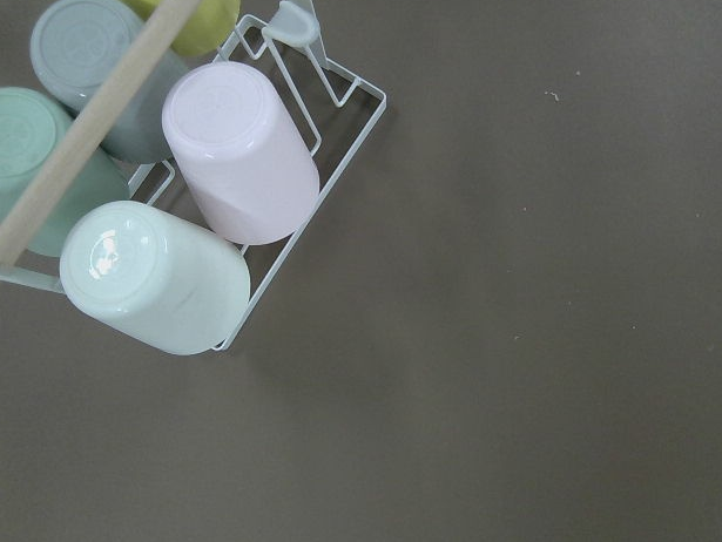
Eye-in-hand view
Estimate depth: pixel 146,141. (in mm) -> 307 mm
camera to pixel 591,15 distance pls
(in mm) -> 414 mm
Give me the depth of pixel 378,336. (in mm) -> 389 mm
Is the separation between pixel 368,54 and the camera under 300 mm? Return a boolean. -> False
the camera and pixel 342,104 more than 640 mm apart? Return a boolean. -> False
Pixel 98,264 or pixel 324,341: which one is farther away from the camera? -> Pixel 324,341
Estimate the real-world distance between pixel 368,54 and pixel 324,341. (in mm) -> 220 mm
